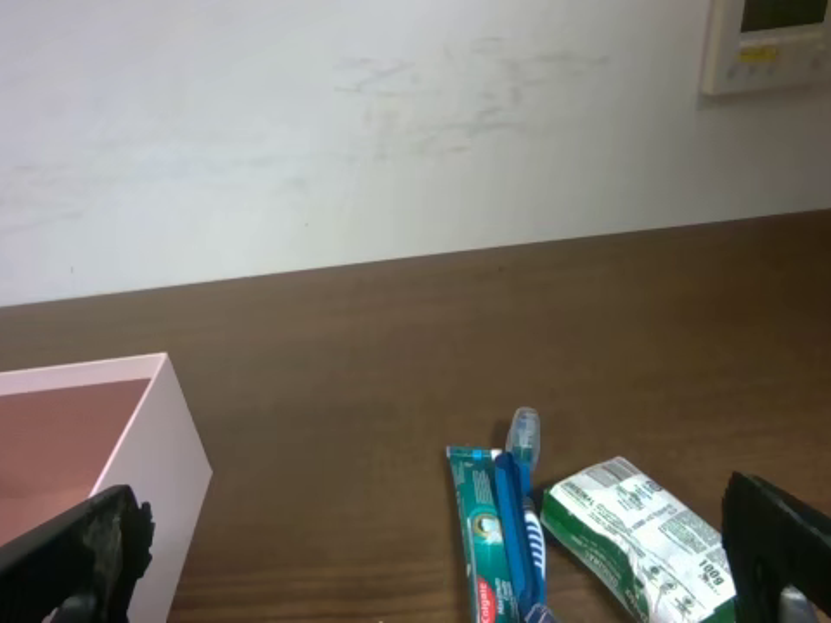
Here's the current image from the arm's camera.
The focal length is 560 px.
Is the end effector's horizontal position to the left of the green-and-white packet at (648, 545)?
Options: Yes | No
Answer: Yes
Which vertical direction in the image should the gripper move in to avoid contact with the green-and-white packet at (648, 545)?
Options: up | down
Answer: up
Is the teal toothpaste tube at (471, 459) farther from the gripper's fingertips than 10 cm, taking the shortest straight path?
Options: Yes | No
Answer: Yes
